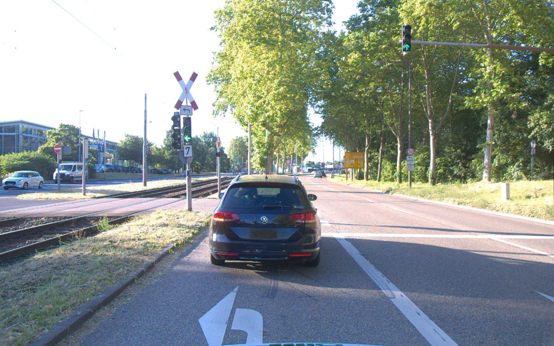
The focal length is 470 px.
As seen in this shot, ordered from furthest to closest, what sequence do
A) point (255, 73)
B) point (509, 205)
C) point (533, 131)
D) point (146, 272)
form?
point (255, 73)
point (533, 131)
point (509, 205)
point (146, 272)

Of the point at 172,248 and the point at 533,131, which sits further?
the point at 533,131

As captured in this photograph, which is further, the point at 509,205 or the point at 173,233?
the point at 509,205

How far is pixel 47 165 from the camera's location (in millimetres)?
63355

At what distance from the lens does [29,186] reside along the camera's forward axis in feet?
129

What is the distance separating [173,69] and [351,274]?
34.3 feet

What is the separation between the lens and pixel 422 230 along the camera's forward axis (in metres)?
12.6

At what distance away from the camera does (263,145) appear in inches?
1630

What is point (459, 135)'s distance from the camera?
51075 mm

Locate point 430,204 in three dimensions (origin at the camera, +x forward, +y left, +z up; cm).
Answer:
(2405, -767, -168)

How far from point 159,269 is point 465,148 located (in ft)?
171

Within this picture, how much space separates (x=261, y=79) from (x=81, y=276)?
3110 centimetres

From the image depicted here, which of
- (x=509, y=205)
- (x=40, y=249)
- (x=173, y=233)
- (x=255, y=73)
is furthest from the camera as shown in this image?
(x=255, y=73)

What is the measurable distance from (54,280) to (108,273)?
67 cm

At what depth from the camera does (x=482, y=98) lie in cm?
2984

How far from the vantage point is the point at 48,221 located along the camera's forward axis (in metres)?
14.8

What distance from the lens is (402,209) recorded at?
20.0 m

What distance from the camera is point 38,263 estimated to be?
23.8 feet

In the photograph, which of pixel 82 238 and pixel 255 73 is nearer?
pixel 82 238

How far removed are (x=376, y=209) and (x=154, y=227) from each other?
446 inches

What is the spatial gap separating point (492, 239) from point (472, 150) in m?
46.4

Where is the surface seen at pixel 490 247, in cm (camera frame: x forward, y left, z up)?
(992, -444, -158)

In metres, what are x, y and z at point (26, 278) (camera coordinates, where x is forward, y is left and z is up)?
(6.08, 3.32, -1.34)
